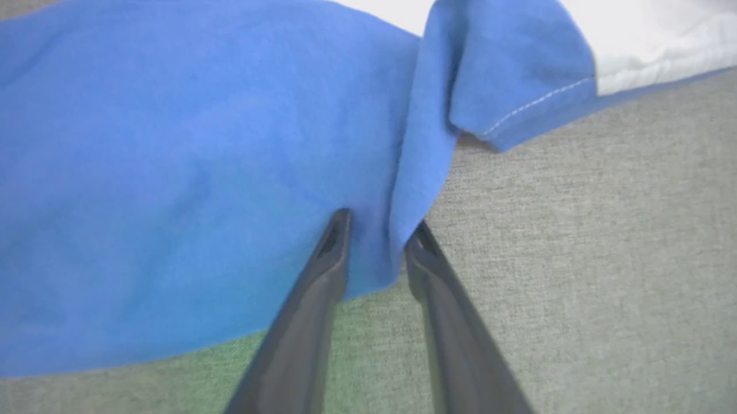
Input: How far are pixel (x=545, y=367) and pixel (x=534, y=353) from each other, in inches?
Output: Estimated: 0.3 inches.
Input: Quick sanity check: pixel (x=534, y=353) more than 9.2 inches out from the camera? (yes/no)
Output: no
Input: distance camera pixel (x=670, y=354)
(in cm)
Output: Roughly 10.4 centimetres.
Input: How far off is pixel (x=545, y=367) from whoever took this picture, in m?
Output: Roughly 0.099 metres from the viewpoint.
